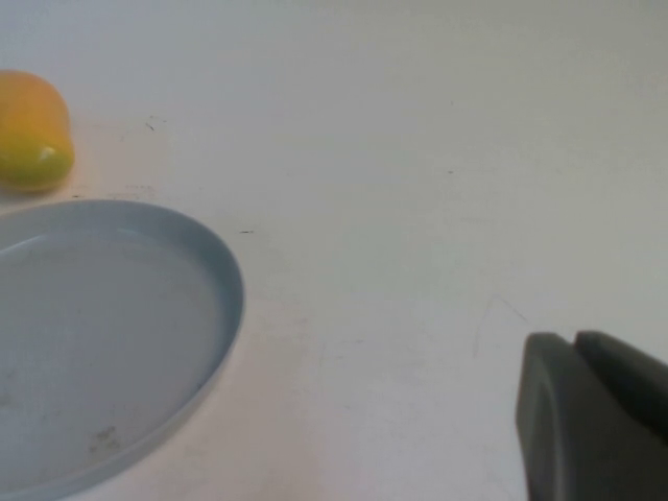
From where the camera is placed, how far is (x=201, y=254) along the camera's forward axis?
31.2cm

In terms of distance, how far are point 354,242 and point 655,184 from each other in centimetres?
19.8

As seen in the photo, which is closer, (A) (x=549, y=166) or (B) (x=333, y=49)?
(A) (x=549, y=166)

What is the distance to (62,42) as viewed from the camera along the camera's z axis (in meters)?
0.52

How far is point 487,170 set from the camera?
1.297 ft

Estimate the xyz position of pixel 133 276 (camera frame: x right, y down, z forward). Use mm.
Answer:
(-94, 9, 309)

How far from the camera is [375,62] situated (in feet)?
1.67

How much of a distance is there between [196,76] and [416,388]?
317 millimetres

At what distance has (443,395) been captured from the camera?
0.27 meters

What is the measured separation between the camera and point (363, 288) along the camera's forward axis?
31.3 cm

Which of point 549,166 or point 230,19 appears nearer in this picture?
point 549,166

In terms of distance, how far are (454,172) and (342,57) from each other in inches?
6.92

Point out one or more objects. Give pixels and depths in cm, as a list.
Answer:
- grey-blue plate (223, 304): 29.3 cm

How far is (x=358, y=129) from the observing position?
16.86 inches

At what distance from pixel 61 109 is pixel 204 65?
144 millimetres

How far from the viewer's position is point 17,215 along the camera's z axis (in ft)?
1.06

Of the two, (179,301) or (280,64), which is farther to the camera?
(280,64)

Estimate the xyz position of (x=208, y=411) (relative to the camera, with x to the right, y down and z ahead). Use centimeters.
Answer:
(-4.7, 6.3, 25.5)
